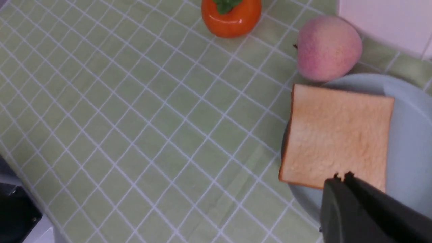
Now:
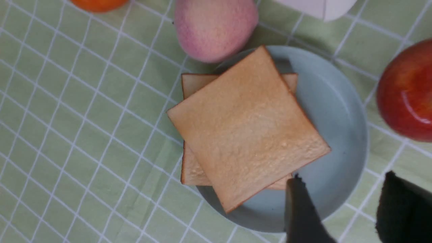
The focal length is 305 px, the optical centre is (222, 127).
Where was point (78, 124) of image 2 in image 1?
[178, 123]
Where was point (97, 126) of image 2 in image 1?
[194, 126]
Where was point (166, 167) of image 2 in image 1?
[255, 170]
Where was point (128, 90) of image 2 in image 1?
[231, 100]
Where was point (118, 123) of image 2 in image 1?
[216, 126]
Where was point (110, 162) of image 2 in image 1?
[200, 159]
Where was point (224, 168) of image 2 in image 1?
[327, 164]
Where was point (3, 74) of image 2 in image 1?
[117, 77]
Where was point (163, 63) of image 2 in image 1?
[268, 82]
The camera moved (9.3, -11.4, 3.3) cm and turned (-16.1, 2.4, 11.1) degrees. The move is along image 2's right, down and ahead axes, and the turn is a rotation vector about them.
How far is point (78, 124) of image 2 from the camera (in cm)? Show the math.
In image 1: (178, 123)
Lens distortion: small
Corrected for the turn = (178, 123) rotated by (16.1, -2.4, -11.1) degrees = (154, 45)
Parallax in y = 45 - 124 = -79 px
Pixels from centre = 45 - 127 = -82 px
Depth = (focal length * move down - pixels from centre * move ahead) / parallax = (305 * (-11.4) - (-82) * 3.3) / (-79) = (-3477 - (-270.6)) / (-79) = -3206.4 / (-79) = 40.6 cm
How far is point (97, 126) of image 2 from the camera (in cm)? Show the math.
In image 1: (194, 126)
Lens distortion: small
Corrected for the turn = (194, 126) rotated by (16.1, -2.4, -11.1) degrees = (171, 45)
Parallax in y = 45 - 126 = -81 px
Pixels from centre = 45 - 127 = -82 px
Depth = (focal length * move down - pixels from centre * move ahead) / parallax = (305 * (-11.4) - (-82) * 3.3) / (-81) = (-3477 - (-270.6)) / (-81) = -3206.4 / (-81) = 39.6 cm
